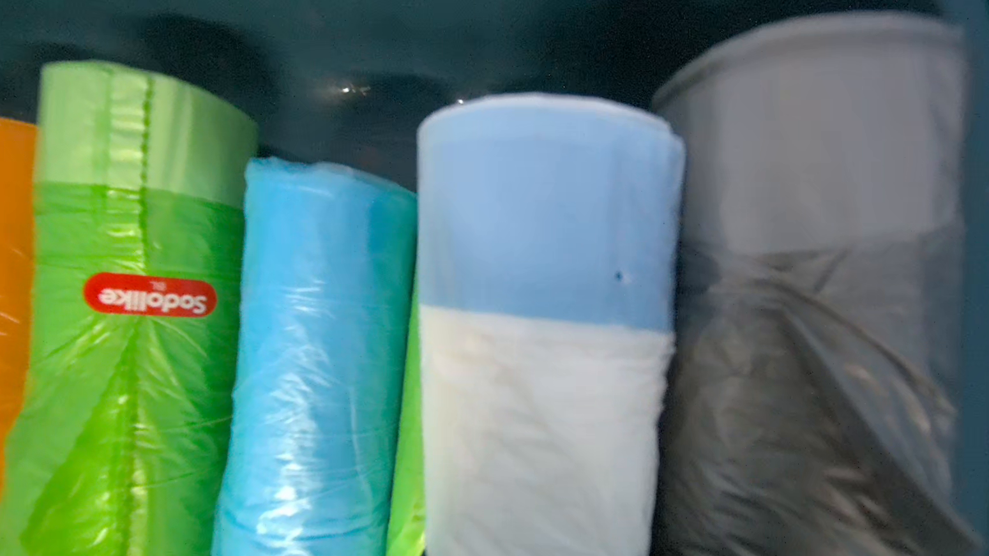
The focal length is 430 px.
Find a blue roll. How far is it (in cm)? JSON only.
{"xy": [299, 543], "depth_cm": 10.1}
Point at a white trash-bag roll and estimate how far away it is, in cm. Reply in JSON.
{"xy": [550, 176], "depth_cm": 5.8}
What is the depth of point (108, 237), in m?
0.10
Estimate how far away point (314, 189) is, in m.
0.10
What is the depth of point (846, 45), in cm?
6.1
